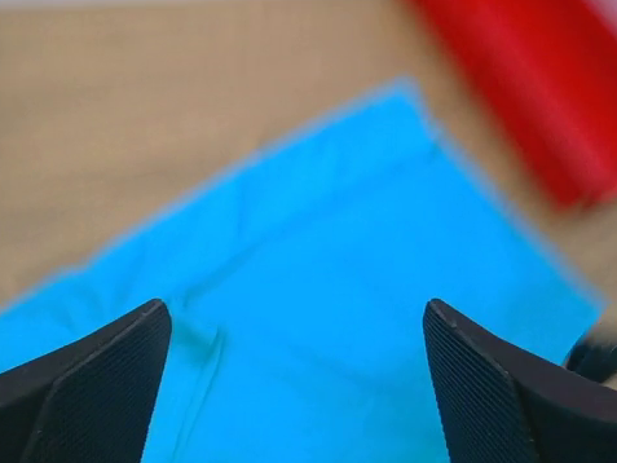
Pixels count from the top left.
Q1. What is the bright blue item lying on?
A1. The blue item is lying on a brown surface.

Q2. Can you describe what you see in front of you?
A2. A blurry view past two dark gripper fingers shows a bright blue, cloth-like item lying on a brown surface, with part of a red object in the top right corner.

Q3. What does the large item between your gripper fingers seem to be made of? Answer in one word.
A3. Fabric

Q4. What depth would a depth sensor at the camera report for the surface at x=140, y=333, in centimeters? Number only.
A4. 12.6

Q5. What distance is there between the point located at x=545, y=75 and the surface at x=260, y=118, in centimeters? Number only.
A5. 45.6

